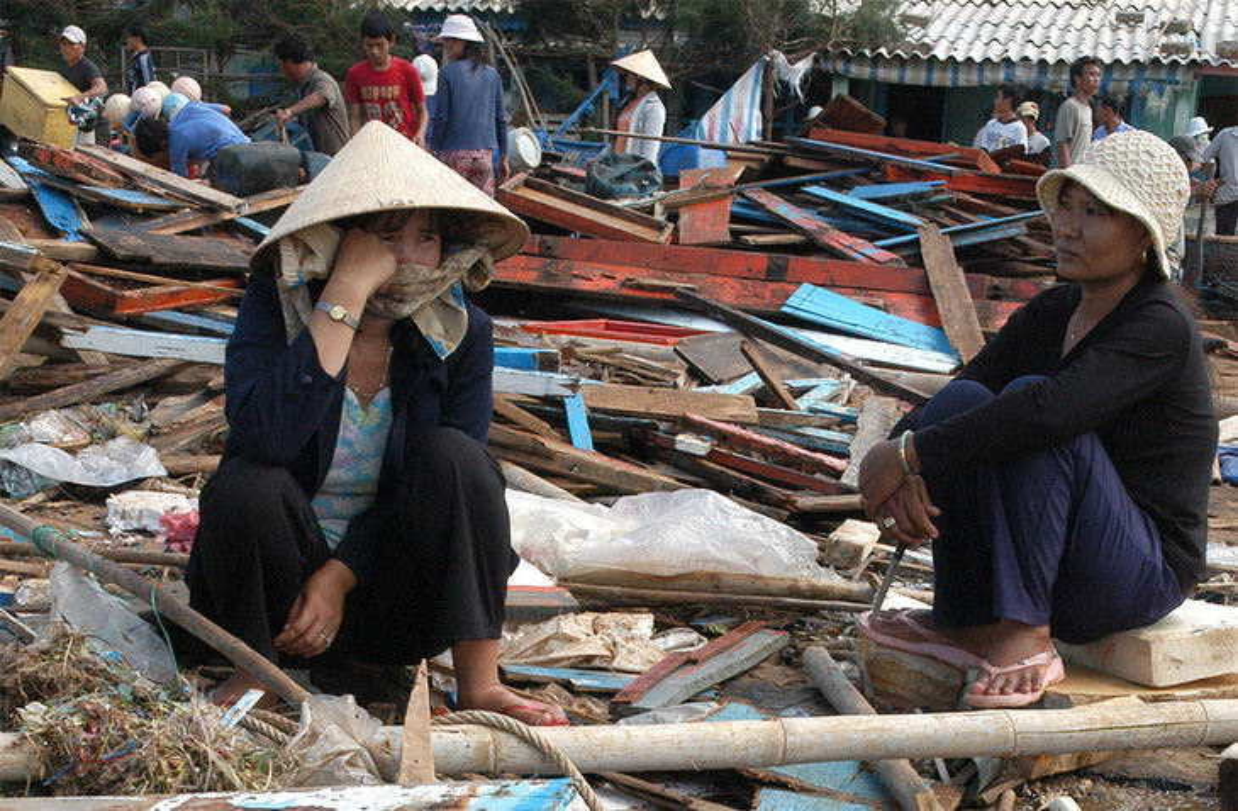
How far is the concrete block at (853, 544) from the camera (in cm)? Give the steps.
Endpoints: (866, 521), (834, 568)
True span: about 18.9 cm
Span in pixels = sqrt((866 - 834)^2 + (568 - 521)^2) = 57 px
Focal length: about 1210 px
Depth = focal length * true span / span in pixels = 1210 * 18.9 / 57 = 401.2 cm
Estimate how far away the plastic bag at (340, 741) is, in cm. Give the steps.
Endpoints: (277, 757), (389, 757)
True span: about 20.1 cm
Span in pixels = 389 - 277 = 112 px
Depth = focal length * true span / span in pixels = 1210 * 20.1 / 112 = 217.2 cm
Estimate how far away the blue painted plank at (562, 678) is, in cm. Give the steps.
Endpoints: (500, 672), (631, 682)
True span: about 34.1 cm
Span in pixels = sqrt((631 - 500)^2 + (682 - 672)^2) = 131 px
Depth = focal length * true span / span in pixels = 1210 * 34.1 / 131 = 315.0 cm
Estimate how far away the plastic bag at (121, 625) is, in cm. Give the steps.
Endpoints: (49, 581), (177, 669)
True span: about 36.0 cm
Span in pixels = sqrt((177 - 49)^2 + (669 - 581)^2) = 155 px
Depth = focal length * true span / span in pixels = 1210 * 36.0 / 155 = 281.0 cm
